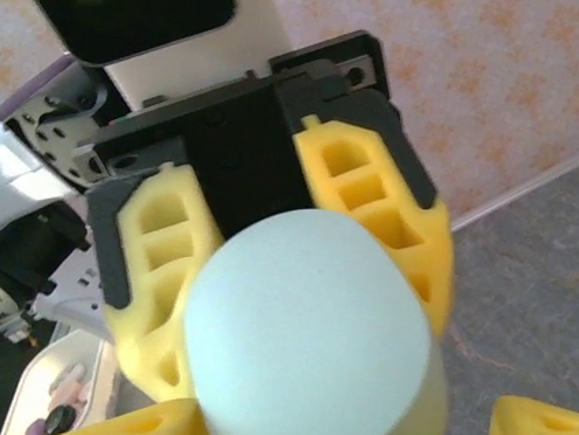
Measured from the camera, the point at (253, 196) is seventeen centimetres away.
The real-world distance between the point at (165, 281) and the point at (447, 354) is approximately fifty-three centimetres.
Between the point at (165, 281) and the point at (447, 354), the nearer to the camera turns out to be the point at (165, 281).
